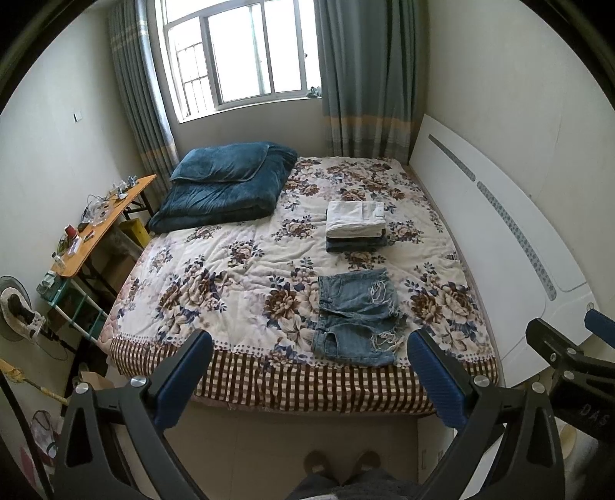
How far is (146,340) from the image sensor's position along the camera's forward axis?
805 millimetres

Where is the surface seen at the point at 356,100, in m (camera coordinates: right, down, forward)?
(0.387, -1.287, 1.546)

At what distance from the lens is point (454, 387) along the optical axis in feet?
0.241

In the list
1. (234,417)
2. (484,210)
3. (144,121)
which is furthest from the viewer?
(144,121)

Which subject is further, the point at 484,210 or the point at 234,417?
the point at 234,417

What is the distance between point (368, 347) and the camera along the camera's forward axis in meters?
0.753

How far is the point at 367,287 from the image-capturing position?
91.6 cm

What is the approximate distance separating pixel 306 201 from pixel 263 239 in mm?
390

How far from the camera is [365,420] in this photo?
3.098 feet

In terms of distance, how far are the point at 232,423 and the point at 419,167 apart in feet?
7.011

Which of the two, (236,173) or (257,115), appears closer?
(236,173)

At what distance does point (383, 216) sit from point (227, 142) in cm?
175.5

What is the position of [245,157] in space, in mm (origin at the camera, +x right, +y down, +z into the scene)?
(-413, -677, 1406)

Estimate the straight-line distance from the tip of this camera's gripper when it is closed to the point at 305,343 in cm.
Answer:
70.5

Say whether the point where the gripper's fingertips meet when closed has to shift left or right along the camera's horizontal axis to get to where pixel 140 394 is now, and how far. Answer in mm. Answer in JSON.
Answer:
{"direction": "left", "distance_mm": 66}

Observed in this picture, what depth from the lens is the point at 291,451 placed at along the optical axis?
86.2 cm

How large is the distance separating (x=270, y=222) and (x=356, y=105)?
1229 mm

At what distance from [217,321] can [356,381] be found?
566mm

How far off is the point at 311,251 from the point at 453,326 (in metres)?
0.716

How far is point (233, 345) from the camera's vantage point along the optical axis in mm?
786

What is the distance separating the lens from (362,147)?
1.860m

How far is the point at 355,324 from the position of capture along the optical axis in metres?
0.804

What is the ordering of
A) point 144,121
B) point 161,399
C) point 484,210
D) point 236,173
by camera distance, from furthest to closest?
point 144,121 → point 236,173 → point 484,210 → point 161,399

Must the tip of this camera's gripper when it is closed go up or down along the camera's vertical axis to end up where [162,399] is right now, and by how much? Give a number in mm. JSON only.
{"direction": "down", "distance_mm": 22}

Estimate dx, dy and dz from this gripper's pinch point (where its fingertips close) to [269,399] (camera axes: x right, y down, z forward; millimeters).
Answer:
(-123, 407, 522)

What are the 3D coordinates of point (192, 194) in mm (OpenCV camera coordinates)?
(-762, -434, 1373)

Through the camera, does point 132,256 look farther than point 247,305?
Yes
